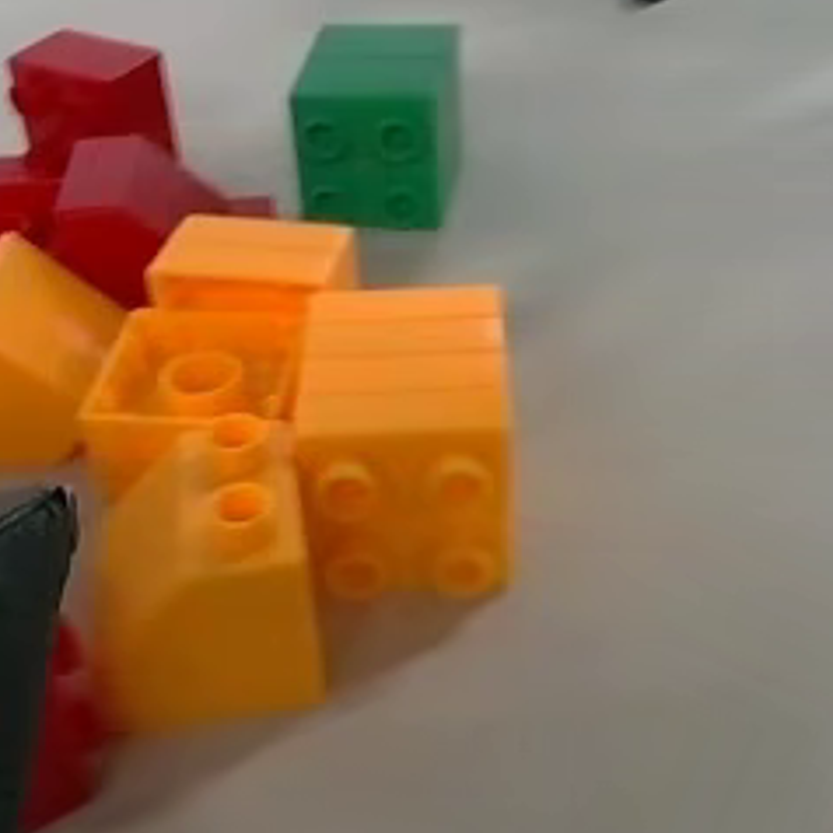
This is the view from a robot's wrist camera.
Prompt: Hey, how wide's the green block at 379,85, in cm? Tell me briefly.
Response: The real width of the green block at 379,85 is roughly 3.3 centimetres.

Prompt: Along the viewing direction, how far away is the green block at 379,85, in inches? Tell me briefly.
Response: Along the camera's viewing axis, the green block at 379,85 is 10.8 inches out.

